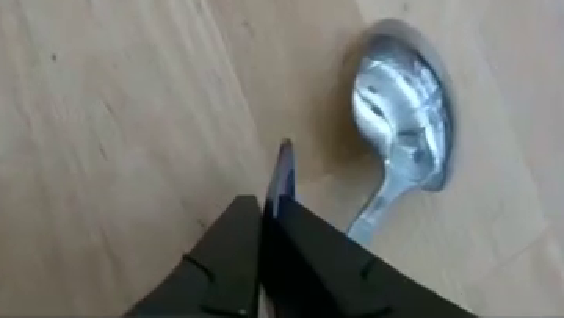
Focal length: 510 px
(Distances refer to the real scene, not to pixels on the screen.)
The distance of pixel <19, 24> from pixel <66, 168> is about 0.035 m.
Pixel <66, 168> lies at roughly 0.111 m from the camera.
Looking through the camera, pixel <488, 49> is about 0.195 m away.
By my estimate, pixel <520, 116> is 0.201 m from the camera.
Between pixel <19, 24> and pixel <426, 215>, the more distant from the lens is pixel <426, 215>.
